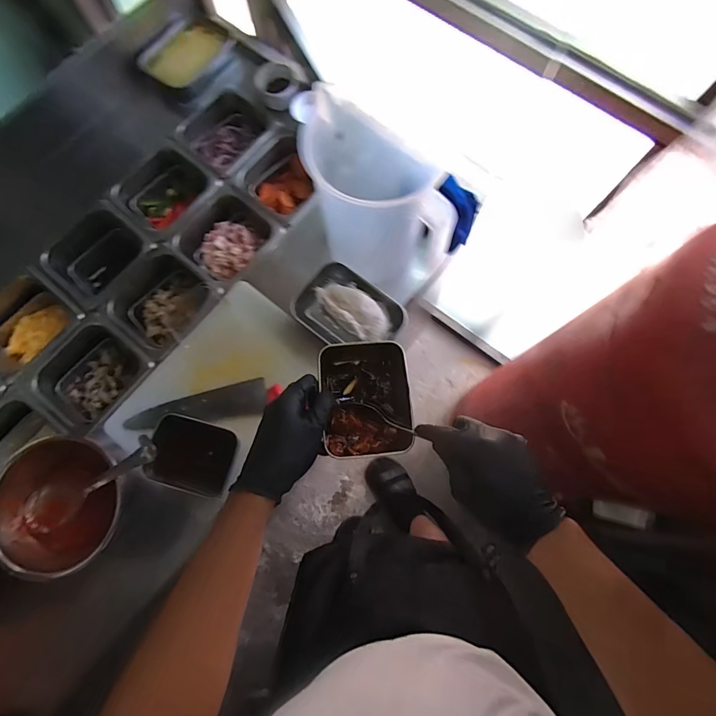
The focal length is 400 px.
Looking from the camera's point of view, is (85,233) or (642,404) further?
(85,233)

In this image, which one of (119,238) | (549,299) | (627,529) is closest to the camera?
(119,238)

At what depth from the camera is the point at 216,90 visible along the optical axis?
32.16 inches

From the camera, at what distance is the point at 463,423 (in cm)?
41.1

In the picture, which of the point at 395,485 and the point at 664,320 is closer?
the point at 664,320

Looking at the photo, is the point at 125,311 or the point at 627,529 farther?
the point at 627,529

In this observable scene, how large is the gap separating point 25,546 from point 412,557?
1.987 ft

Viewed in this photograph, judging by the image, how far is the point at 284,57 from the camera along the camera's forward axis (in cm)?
83.7

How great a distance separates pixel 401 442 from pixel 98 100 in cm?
91.0

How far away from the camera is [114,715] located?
324mm

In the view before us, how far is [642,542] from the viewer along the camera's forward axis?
98.1cm

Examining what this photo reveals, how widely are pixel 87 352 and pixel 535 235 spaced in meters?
1.210

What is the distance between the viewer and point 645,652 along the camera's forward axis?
1.003 ft

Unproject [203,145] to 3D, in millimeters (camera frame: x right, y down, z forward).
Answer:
(-329, -452, 855)

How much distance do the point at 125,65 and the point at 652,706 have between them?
1217mm

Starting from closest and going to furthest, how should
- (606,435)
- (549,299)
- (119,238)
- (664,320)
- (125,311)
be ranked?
(664,320) → (606,435) → (125,311) → (119,238) → (549,299)

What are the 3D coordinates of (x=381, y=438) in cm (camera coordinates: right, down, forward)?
(2.8, 9.5, 47.1)

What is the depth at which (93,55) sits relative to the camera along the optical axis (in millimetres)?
773

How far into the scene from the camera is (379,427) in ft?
1.583

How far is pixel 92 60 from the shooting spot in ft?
2.541

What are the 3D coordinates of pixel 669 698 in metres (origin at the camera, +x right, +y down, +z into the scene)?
(0.226, 0.247, 0.291)

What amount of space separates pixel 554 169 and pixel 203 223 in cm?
95.9

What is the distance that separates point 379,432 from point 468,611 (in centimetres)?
32.6
